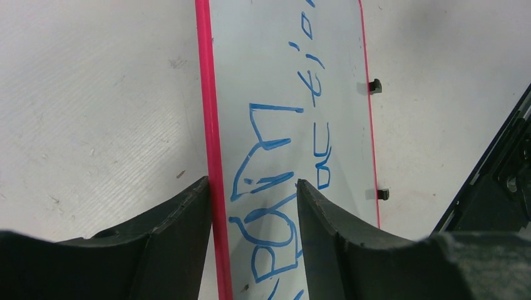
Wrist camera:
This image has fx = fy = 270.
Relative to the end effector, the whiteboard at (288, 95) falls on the right.
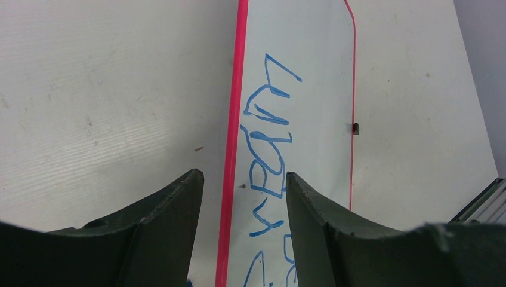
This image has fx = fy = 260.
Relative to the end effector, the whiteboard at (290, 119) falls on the right.
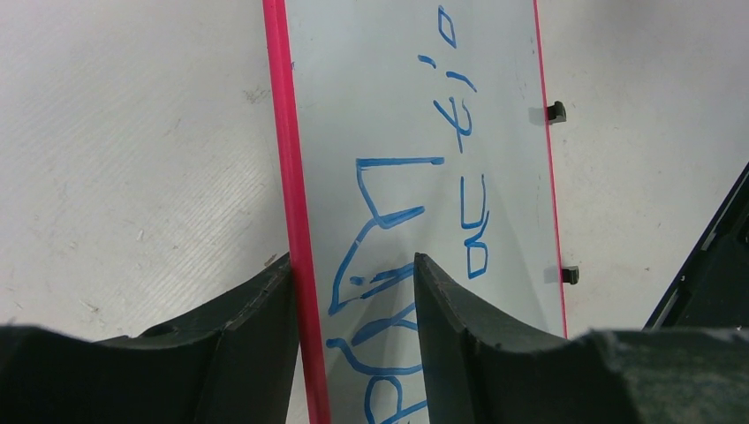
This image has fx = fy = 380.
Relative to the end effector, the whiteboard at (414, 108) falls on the right.
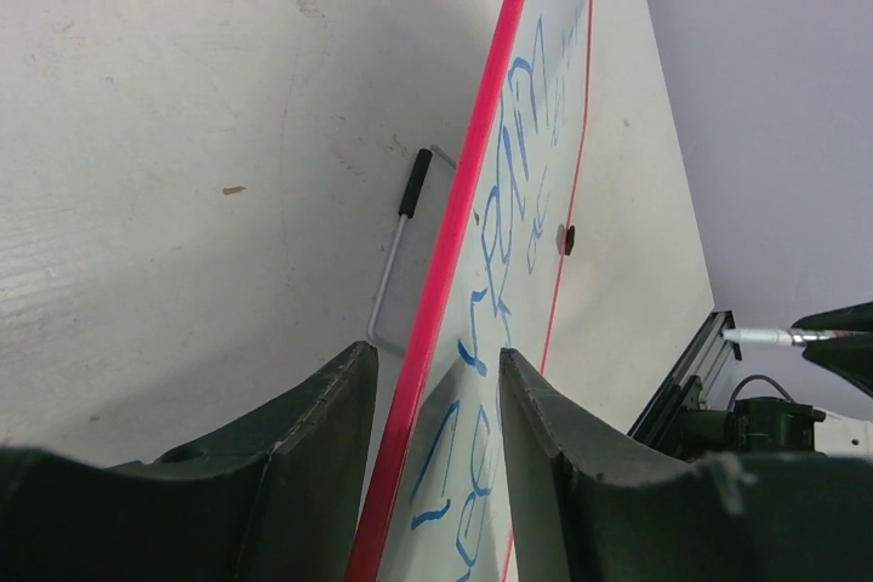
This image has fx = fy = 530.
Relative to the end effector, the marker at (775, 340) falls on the right.
